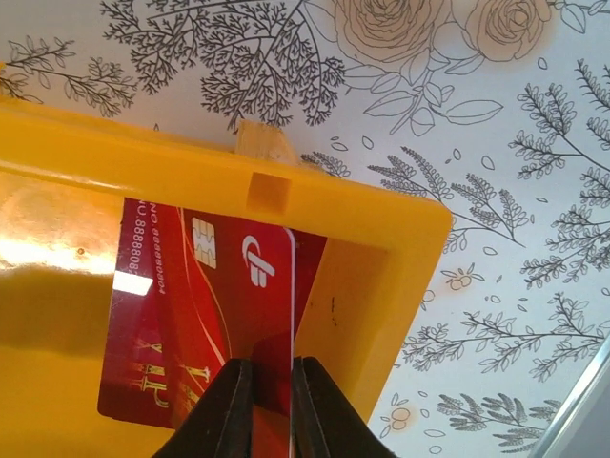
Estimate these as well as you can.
### Would the test x < width / 2 evaluate to true for the red card seen at 197,315?
A) yes
B) no
A) yes

### If I flick the red card seen at 197,315 sideways toward whichever left-or-right border of the image is closest, does it go right or left?
A) right
B) left
B) left

